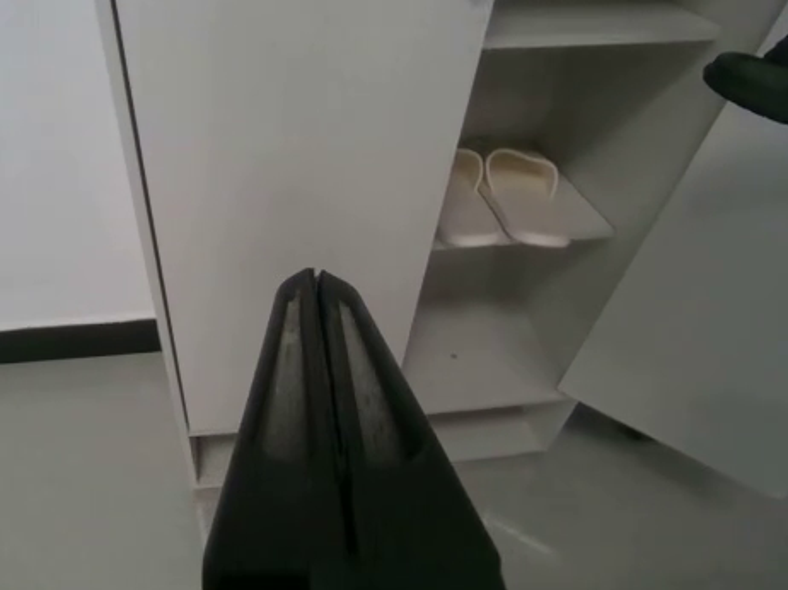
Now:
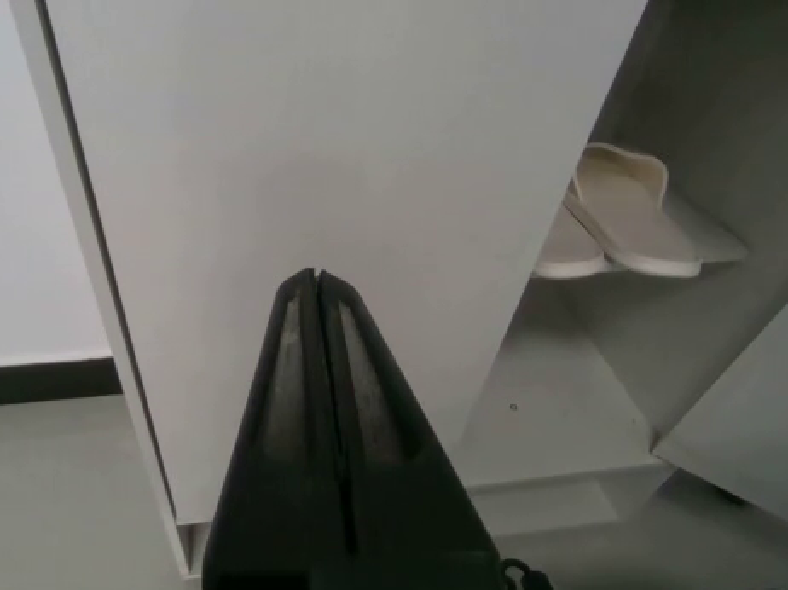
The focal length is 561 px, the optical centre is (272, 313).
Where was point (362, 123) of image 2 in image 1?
[317, 141]
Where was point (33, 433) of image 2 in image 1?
[70, 382]
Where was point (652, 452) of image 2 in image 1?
[557, 388]
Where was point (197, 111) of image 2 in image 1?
[221, 134]
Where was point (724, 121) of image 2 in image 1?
[598, 135]
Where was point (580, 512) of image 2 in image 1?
[510, 443]
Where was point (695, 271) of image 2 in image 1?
[565, 243]
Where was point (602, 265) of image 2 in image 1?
[499, 238]
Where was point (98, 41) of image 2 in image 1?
[170, 97]
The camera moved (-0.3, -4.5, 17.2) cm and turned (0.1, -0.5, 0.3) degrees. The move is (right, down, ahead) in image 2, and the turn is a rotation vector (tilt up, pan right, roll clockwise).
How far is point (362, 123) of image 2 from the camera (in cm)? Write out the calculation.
In image 1: (317, 141)
Lens distortion: small
Corrected for the turn = (317, 141) rotated by (-0.1, 0.5, -0.3) degrees = (321, 142)
Disparity in x = 321 - 362 = -41 px
Pixels from centre = 321 - 272 = 49 px
Depth = (focal length * move right - pixels from centre * move ahead) / disparity = (561 * (-0.3) - 49 * 17.2) / (-41) = (-168.3 - 842.8) / (-41) = -1011.1 / (-41) = 24.7 cm
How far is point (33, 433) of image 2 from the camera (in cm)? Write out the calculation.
In image 1: (70, 382)
Lens distortion: small
Corrected for the turn = (70, 382) rotated by (-0.1, 0.5, -0.3) degrees = (76, 384)
Disparity in y = 384 - 433 = -49 px
Pixels from centre = 384 - 313 = 71 px
Depth = (focal length * move down - pixels from centre * move ahead) / disparity = (561 * (-4.5) - 71 * 17.2) / (-49) = (-2524.5 - 1221.2) / (-49) = -3745.7 / (-49) = 76.4 cm
